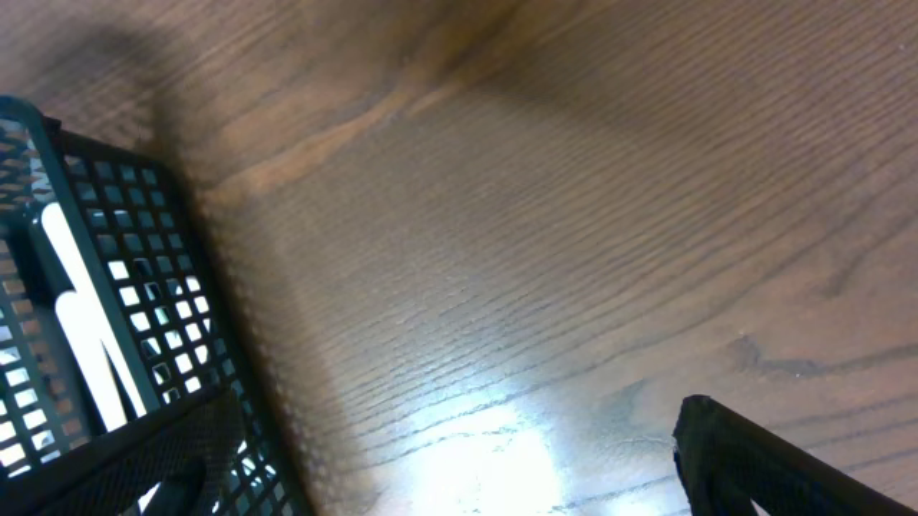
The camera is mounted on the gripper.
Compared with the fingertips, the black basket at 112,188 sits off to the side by 163 mm to the left.
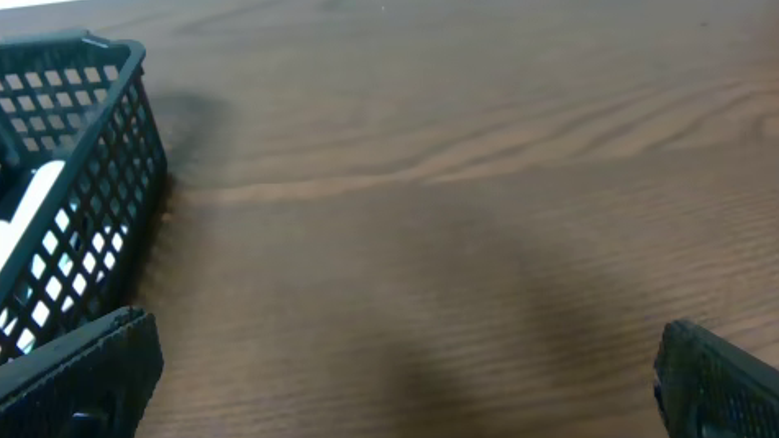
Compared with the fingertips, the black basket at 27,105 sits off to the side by 244 mm to the left.
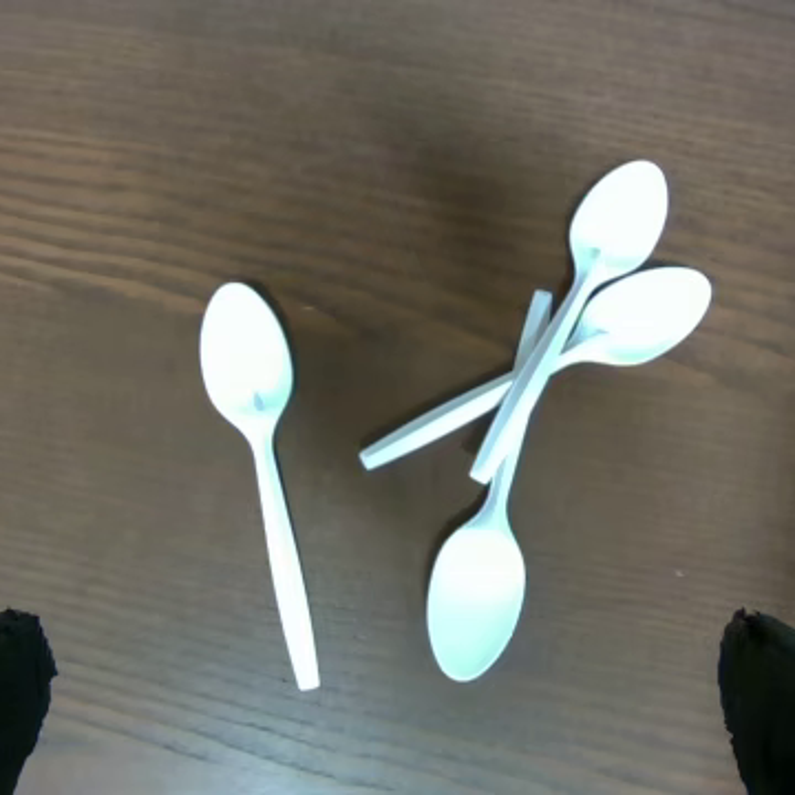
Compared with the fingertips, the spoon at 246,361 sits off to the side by 54 mm to the left.
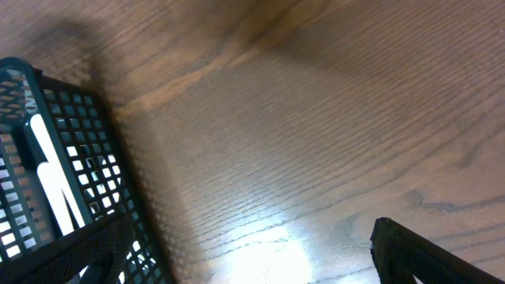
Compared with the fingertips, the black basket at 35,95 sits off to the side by 162 mm to the left.
